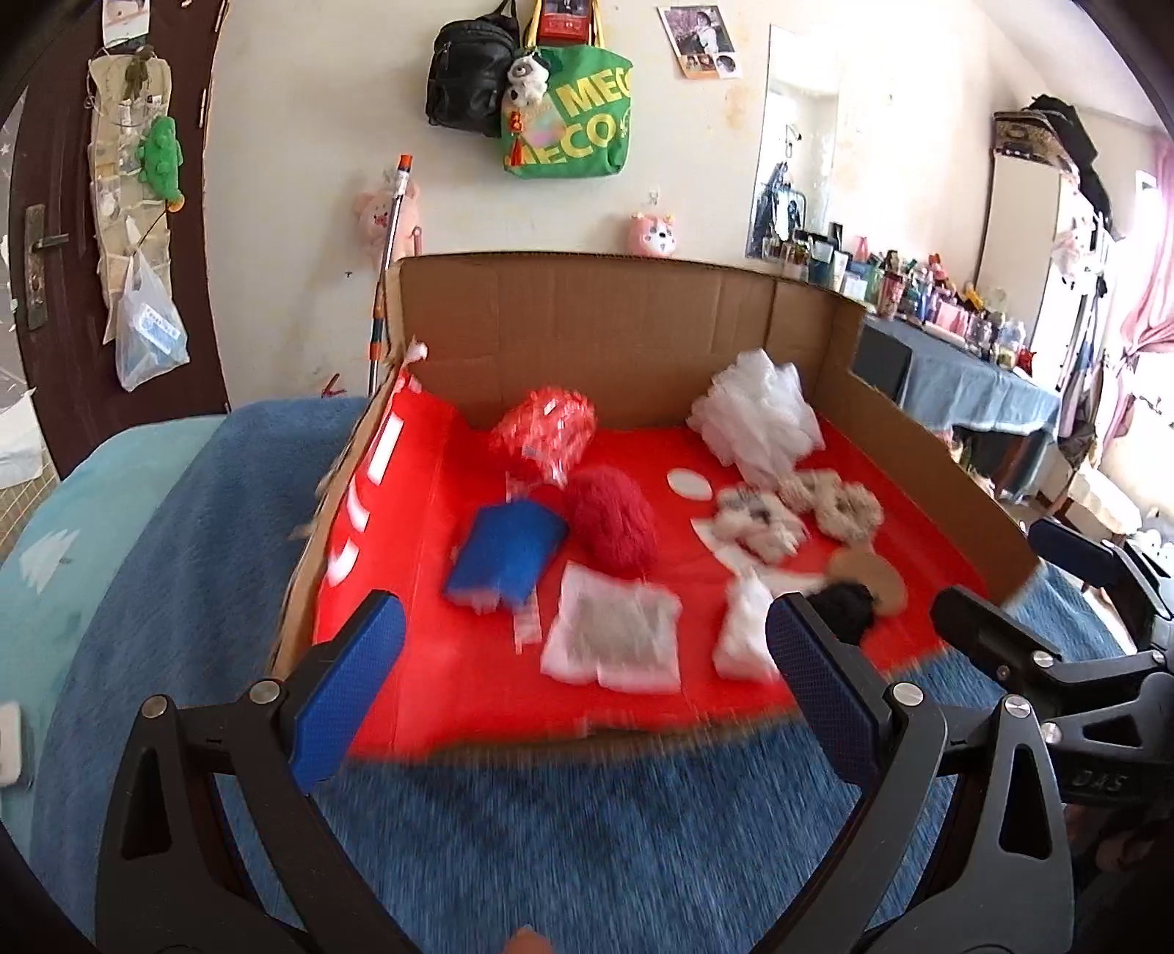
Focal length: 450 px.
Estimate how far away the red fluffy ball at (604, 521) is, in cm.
24.1
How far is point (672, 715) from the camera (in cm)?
15.5
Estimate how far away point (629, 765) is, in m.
0.15
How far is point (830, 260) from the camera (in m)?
1.16
